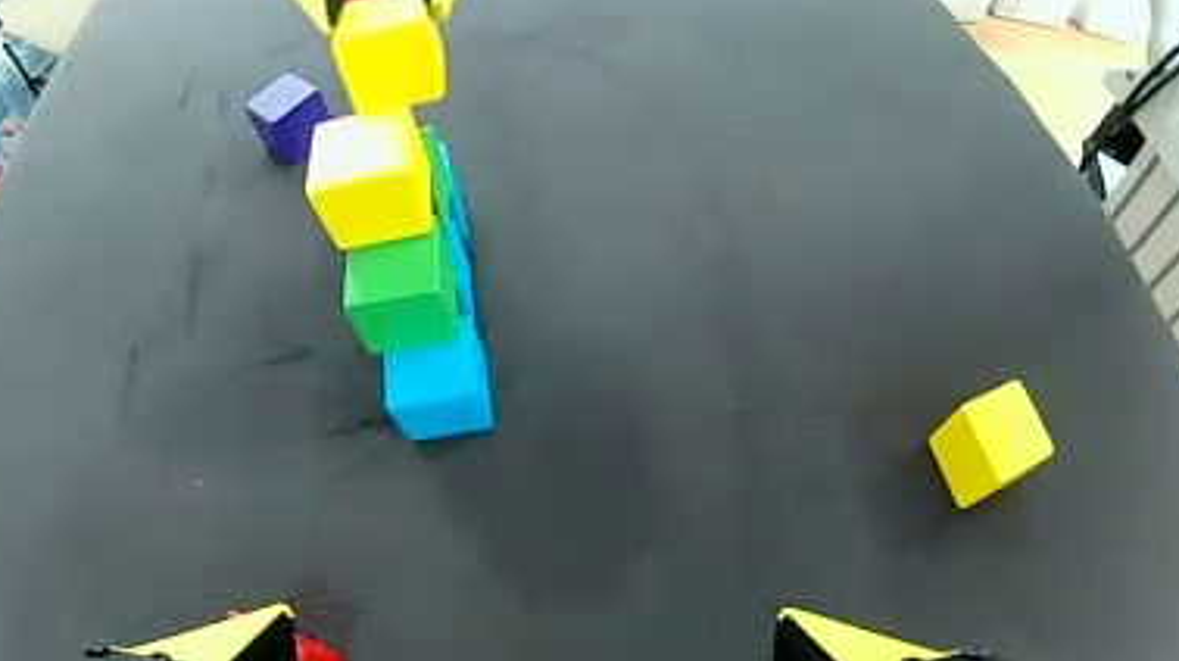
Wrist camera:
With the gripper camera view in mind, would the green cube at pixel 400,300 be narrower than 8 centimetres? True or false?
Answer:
True.
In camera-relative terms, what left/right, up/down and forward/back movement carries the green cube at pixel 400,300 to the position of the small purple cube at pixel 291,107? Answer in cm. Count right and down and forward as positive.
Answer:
(-7.7, -10.7, +9.2)
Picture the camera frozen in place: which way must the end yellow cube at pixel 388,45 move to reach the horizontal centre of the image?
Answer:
right
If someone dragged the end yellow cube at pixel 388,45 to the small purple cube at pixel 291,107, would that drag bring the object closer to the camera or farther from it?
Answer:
farther
